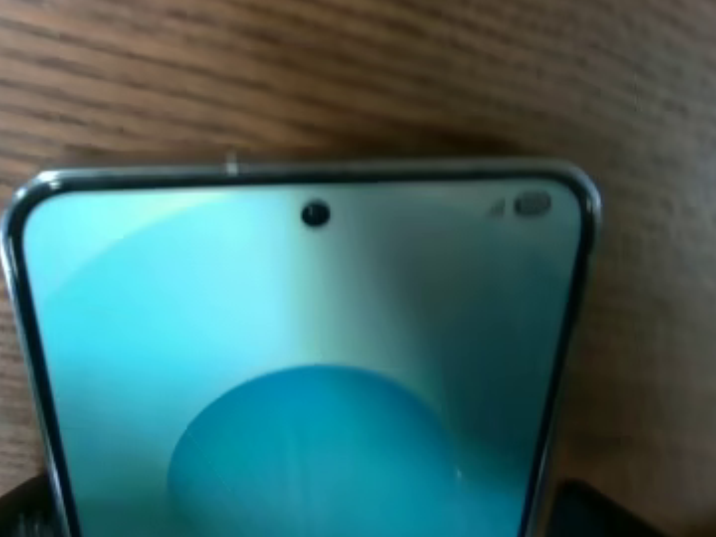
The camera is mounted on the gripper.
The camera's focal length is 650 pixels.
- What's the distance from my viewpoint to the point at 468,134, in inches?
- 3.2 inches or so.
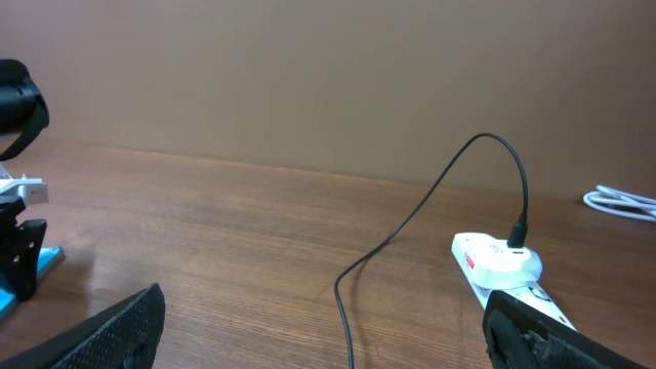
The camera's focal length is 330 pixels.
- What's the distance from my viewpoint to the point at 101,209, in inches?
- 19.4 inches or so.
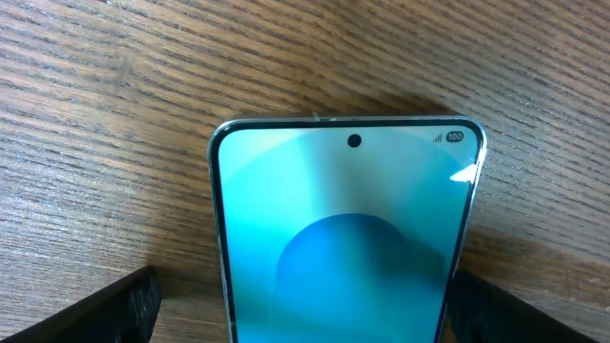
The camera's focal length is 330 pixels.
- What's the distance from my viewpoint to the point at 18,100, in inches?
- 2.9 inches or so.
